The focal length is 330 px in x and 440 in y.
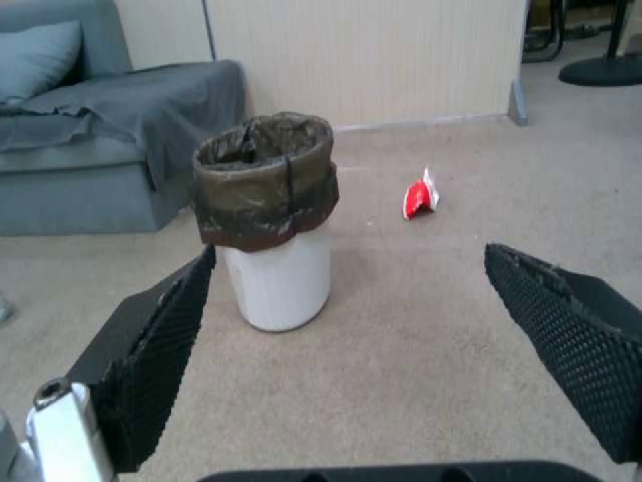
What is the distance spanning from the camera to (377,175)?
1.12 m

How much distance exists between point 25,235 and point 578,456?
158.4 cm

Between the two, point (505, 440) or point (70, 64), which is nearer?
point (505, 440)

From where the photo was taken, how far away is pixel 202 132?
117.4cm

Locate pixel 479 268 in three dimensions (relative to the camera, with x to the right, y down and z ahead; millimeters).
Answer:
(338, 35, 684)

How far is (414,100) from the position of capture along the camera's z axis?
1513 mm

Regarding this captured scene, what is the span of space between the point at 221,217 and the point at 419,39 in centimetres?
125.7

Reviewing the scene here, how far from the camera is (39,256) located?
98.7 cm

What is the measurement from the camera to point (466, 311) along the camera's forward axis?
0.59 m

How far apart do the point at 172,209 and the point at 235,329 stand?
24.73 inches

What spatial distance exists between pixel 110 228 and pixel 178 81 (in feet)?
1.47

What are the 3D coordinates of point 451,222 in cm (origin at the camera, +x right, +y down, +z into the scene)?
(33.8, -4.4, 83.1)

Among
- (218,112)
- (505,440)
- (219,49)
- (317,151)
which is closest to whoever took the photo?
(505,440)

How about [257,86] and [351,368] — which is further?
[257,86]

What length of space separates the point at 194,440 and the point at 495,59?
1539 millimetres

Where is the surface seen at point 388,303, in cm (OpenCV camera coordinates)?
(13.5, 8.4, 63.4)

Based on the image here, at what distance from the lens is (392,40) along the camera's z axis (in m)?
1.42

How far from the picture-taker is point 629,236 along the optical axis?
2.306 ft

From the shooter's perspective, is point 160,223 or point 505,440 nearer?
point 505,440

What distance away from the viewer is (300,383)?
520mm

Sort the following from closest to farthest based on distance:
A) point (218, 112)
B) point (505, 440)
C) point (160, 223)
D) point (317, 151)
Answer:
point (505, 440), point (317, 151), point (160, 223), point (218, 112)

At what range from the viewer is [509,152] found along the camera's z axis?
44.51 inches

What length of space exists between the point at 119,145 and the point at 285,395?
2.486ft
